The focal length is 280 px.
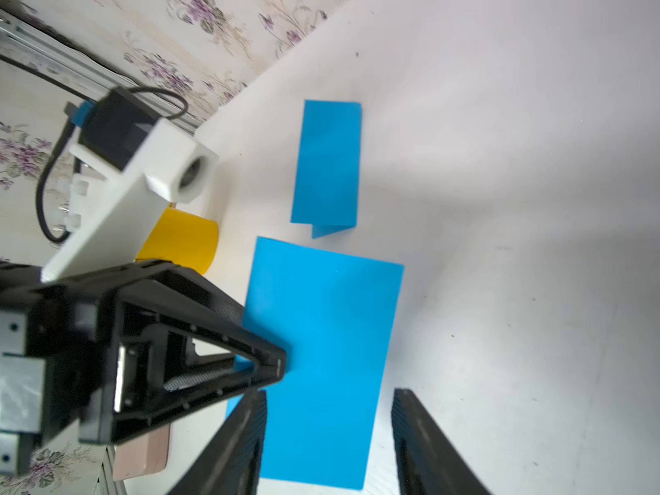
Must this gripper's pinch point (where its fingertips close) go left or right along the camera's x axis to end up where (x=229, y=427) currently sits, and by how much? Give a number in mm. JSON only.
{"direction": "left", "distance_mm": 26}

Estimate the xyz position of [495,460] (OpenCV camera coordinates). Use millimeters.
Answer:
(85, 102, 145)

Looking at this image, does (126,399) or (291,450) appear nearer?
(126,399)

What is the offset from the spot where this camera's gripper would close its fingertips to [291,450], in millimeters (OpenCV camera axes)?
(-19, 49, 50)

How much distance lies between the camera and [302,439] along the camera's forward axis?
0.479ft

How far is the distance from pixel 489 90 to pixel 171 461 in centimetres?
54.0

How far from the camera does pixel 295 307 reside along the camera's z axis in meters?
0.145

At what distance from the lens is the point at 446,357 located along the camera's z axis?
0.172m

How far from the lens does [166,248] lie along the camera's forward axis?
0.396 m

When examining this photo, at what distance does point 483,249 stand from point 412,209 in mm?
58

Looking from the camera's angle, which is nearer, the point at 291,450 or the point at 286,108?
the point at 291,450

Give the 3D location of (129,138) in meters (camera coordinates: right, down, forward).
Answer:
(-0.098, -0.050, 0.133)

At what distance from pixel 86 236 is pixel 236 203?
1.039 feet

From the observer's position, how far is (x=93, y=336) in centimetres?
11.5

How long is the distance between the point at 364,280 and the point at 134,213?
0.125m

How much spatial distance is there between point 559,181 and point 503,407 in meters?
0.117

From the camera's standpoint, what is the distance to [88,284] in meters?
0.119

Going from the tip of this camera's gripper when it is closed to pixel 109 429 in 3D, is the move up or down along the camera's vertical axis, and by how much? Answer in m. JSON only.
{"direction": "down", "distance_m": 0.024}

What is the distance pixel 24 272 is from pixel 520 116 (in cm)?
28.1

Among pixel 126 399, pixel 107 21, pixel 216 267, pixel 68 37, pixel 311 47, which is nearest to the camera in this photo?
pixel 126 399

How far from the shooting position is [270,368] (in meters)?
0.139

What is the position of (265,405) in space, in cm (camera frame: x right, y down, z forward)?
(-2.2, 5.1, 9.6)

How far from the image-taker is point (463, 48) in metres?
0.214

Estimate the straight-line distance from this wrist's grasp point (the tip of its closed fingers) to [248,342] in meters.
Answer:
0.054

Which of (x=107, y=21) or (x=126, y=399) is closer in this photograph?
(x=126, y=399)

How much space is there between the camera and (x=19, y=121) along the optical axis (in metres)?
0.527

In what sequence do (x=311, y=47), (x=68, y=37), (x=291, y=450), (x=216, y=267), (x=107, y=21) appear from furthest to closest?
(x=68, y=37), (x=107, y=21), (x=216, y=267), (x=311, y=47), (x=291, y=450)
